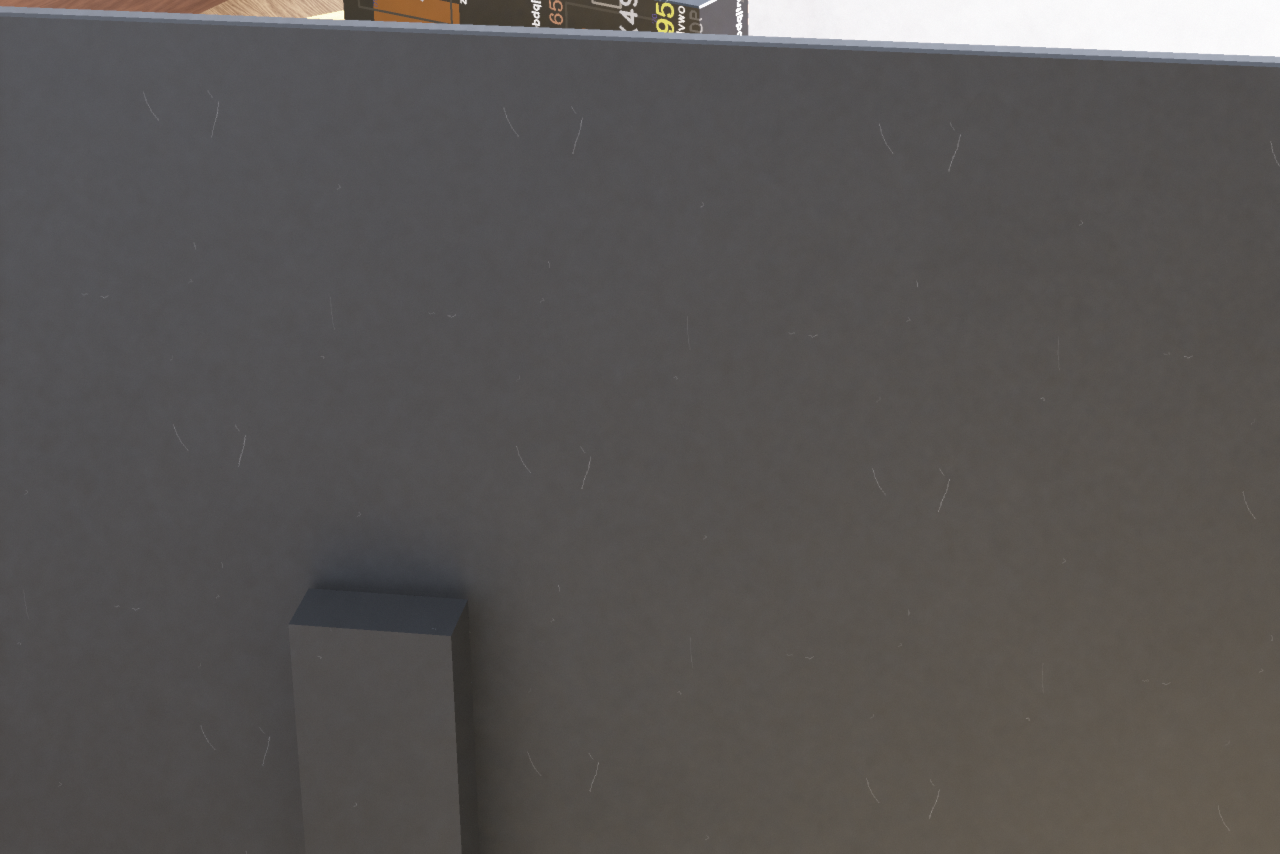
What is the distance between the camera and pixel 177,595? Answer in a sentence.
In camera coordinates, pixel 177,595 has a depth of 103.0cm.
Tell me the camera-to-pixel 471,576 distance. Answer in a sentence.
Measured from the camera, pixel 471,576 is 100.7cm away.
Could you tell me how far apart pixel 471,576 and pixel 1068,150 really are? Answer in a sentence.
A straight line from pixel 471,576 to pixel 1068,150 would be 24.9cm long.
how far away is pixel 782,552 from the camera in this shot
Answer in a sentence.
From the lens, pixel 782,552 is about 98.3cm away.
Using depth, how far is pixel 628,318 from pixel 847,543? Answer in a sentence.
The real-world distance between pixel 628,318 and pixel 847,543 is approximately 10.3cm.
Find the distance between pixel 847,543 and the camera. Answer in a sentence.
In this image, the depth of pixel 847,543 is roughly 97.7cm.
